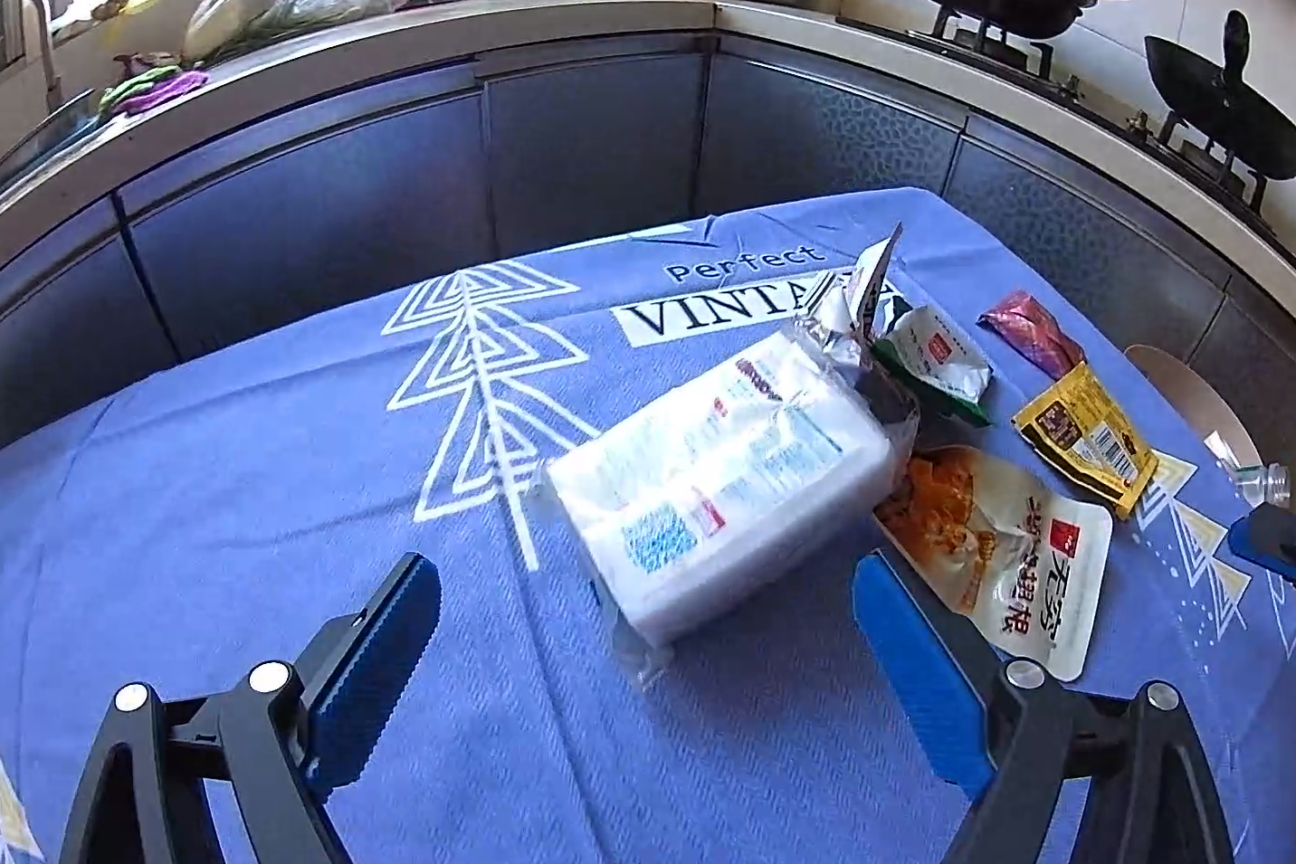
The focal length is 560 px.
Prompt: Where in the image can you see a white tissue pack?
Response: (723, 481)

